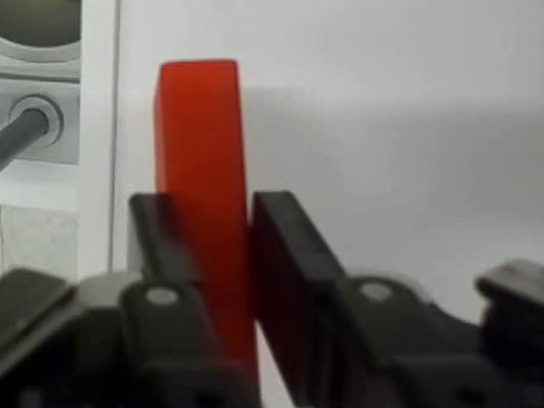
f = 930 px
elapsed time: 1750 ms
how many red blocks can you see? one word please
one
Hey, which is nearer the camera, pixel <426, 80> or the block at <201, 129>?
That's the block at <201, 129>.
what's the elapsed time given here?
the elapsed time is 1750 ms.
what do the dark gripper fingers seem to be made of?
hard plastic or metal
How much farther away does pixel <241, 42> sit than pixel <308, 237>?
7.8 cm, approximately.
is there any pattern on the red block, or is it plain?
plain, solid red
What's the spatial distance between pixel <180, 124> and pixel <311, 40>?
Best guess: 7.0 cm.
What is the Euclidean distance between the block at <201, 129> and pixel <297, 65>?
6.8 cm or so.
